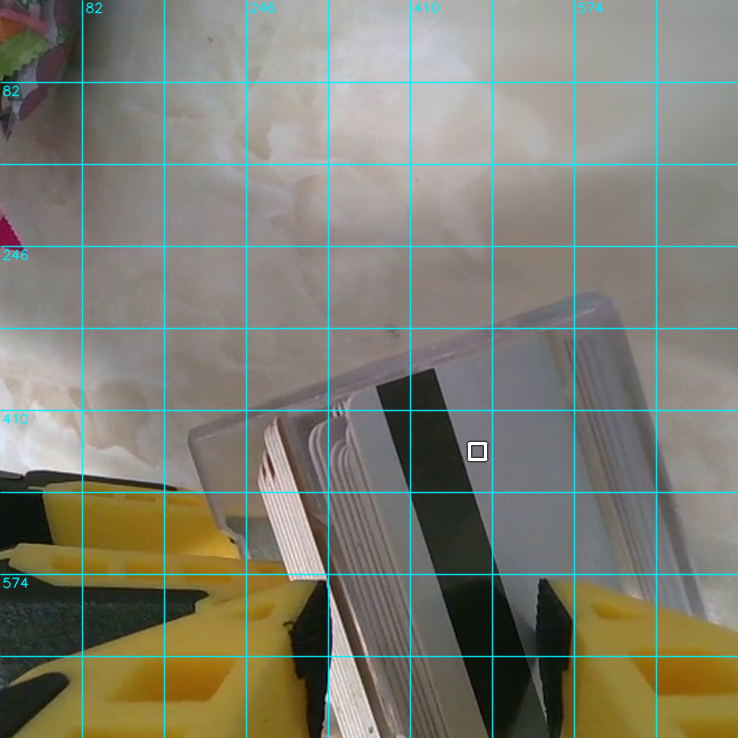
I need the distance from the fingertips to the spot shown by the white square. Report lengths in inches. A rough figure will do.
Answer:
1in
